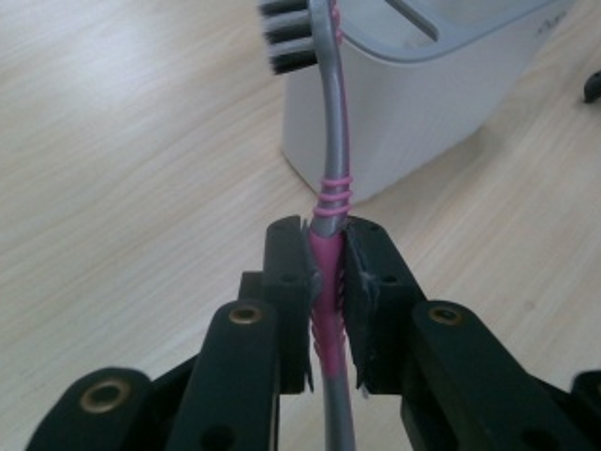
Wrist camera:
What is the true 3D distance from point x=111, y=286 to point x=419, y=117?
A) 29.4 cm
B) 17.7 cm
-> B)
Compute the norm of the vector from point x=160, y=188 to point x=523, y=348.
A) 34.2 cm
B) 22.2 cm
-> B)
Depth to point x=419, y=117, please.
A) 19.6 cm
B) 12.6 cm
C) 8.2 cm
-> A)
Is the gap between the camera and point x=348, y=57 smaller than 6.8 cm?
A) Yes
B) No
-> B)
